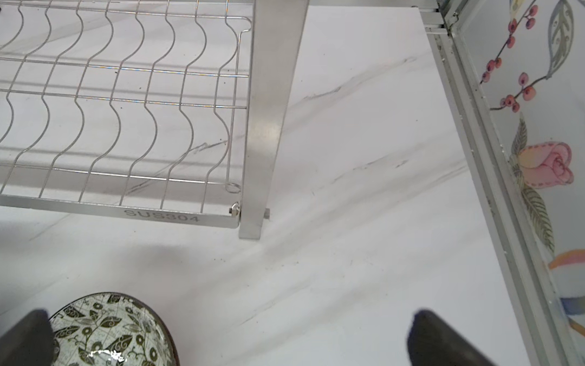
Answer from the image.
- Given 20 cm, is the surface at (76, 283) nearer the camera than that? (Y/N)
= N.
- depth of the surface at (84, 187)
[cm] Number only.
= 35.1
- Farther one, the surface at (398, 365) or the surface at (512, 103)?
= surface at (512, 103)
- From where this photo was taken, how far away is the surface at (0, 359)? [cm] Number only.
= 7.1
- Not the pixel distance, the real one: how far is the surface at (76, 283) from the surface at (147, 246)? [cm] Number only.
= 7.0
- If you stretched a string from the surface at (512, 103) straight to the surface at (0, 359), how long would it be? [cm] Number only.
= 54.2
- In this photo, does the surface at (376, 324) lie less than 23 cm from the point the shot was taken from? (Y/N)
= N.
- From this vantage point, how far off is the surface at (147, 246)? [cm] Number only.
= 34.8
